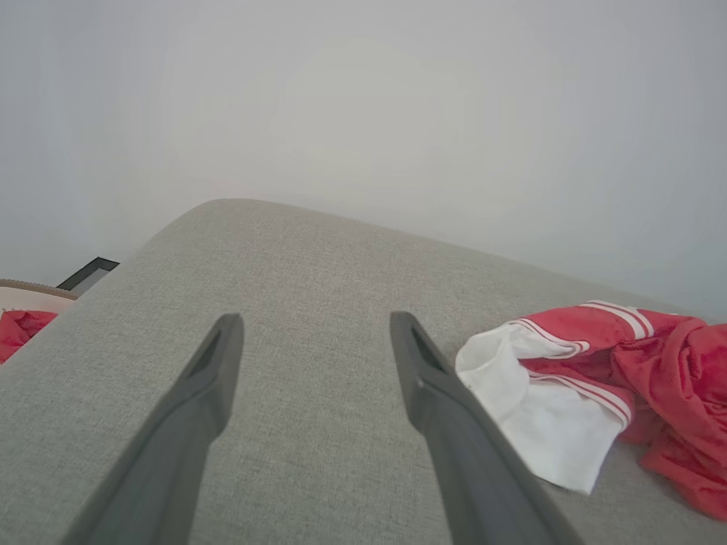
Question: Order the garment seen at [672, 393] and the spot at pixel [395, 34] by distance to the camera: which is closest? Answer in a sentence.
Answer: Between the garment seen at [672, 393] and the spot at pixel [395, 34], the one that comes first in depth is the garment seen at [672, 393].

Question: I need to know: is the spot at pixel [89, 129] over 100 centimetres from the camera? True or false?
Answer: False.

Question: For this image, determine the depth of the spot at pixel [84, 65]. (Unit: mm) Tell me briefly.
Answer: The depth of the spot at pixel [84, 65] is 585 millimetres.

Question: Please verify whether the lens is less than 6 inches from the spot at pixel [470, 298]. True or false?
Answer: False.

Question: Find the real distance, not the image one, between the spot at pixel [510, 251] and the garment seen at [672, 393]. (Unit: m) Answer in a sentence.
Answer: In the real scene, the spot at pixel [510, 251] and the garment seen at [672, 393] are separated by 0.455 metres, point to point.

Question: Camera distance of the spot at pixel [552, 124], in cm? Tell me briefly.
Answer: The depth of the spot at pixel [552, 124] is 56.7 centimetres.

